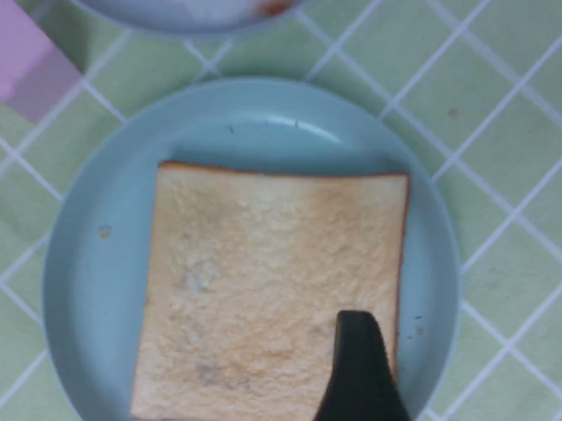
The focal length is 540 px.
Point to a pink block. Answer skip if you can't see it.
(x=5, y=56)
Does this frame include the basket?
no
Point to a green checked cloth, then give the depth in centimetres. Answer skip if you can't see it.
(x=516, y=173), 28.0 cm
